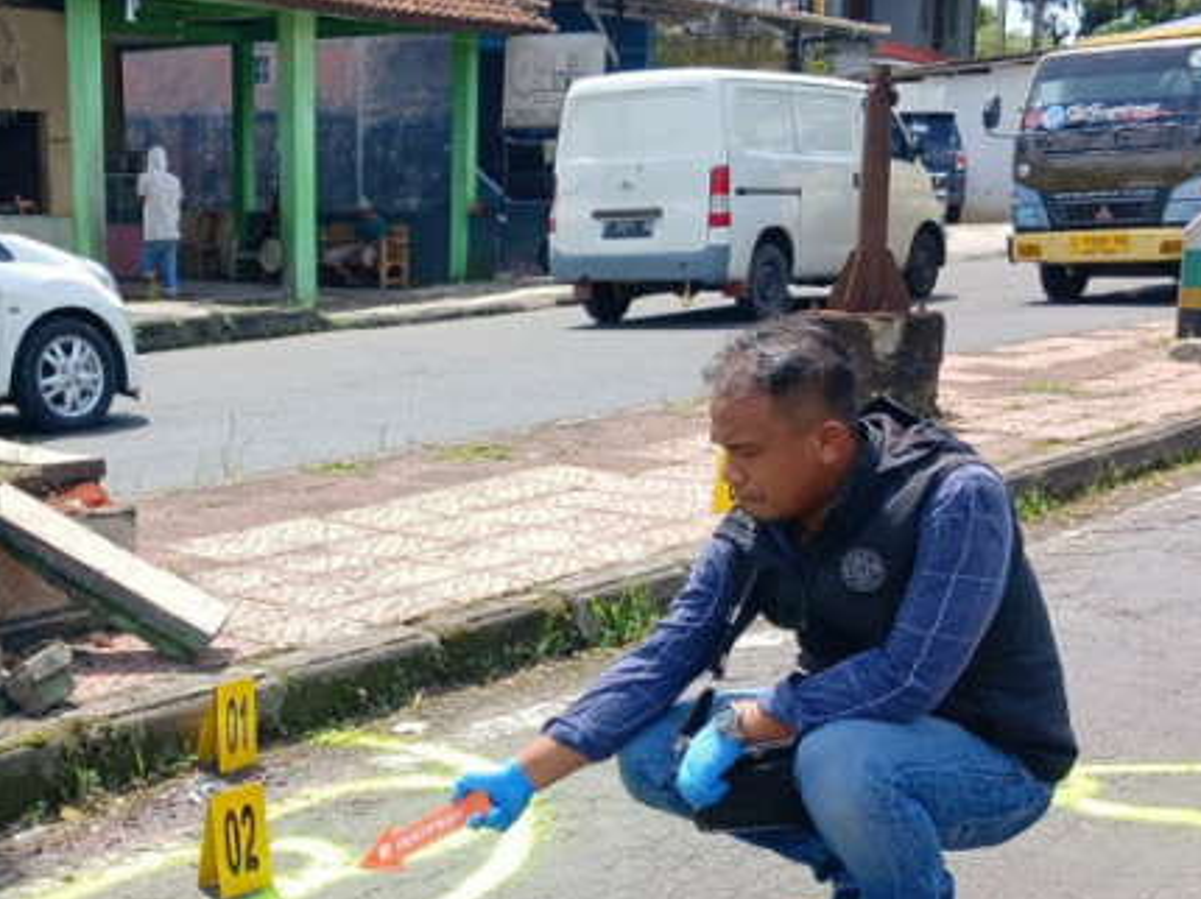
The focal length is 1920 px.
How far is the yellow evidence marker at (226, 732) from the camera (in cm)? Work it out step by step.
Opposite edges: (227, 680), (226, 776)
Actual size parallel to the image plane ≈ 26.1 cm
Size in the image = √((227 - 226)² + (776 - 680)²) = 96 px
Depth = focal length × actual size / size in the image = 1920 × 26.1 / 96 = 522.0 cm
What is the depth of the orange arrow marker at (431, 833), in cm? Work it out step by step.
Opposite edges: (362, 869), (482, 792)
Actual size parallel to the image plane ≈ 28.7 cm
Size in the image = √((482 - 362)² + (869 - 792)²) = 143 px
Depth = focal length × actual size / size in the image = 1920 × 28.7 / 143 = 385.3 cm
